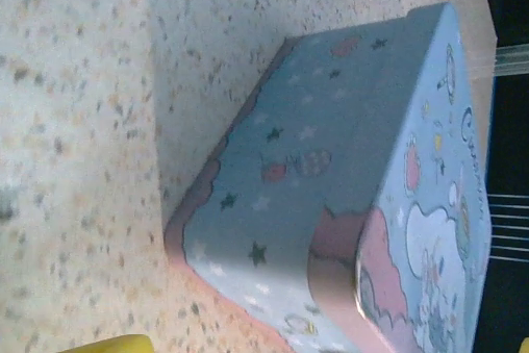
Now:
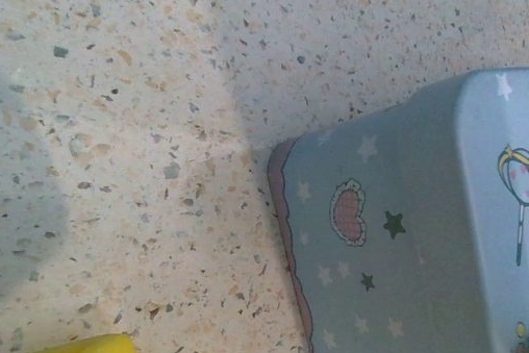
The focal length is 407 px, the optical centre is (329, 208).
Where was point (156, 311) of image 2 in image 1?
[24, 73]
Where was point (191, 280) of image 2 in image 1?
[71, 64]
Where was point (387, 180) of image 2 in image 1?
moved
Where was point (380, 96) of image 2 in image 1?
[283, 8]
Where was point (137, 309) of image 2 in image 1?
[2, 59]
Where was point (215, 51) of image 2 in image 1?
out of view
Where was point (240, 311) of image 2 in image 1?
[115, 123]
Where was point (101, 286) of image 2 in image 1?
out of view
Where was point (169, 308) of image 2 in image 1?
[40, 78]
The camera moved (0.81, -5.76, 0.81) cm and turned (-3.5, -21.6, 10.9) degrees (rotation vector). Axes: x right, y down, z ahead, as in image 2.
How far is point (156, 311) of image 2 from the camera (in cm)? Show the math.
Match in image 1: (24, 73)
Lens distortion: small
Corrected for the turn = (24, 73) rotated by (3.5, 21.6, -10.9) degrees = (197, 110)
Shift in y = 110 - 311 = -201 px
Pixels from centre = 110 - 208 = -98 px
Depth = (focal length * move down - pixels from centre * move ahead) / shift = (407 * (-5.76) - (-98) * 0.81) / (-201) = (-2344.32 - (-79.38)) / (-201) = -2264.94 / (-201) = 11.3 cm
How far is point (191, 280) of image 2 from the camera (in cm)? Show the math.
Match in image 1: (71, 64)
Lens distortion: small
Corrected for the turn = (71, 64) rotated by (3.5, 21.6, -10.9) degrees = (228, 91)
Shift in y = 91 - 280 = -189 px
Pixels from centre = 91 - 208 = -117 px
Depth = (focal length * move down - pixels from centre * move ahead) / shift = (407 * (-5.76) - (-117) * 0.81) / (-189) = (-2344.32 - (-94.77)) / (-189) = -2249.55 / (-189) = 11.9 cm
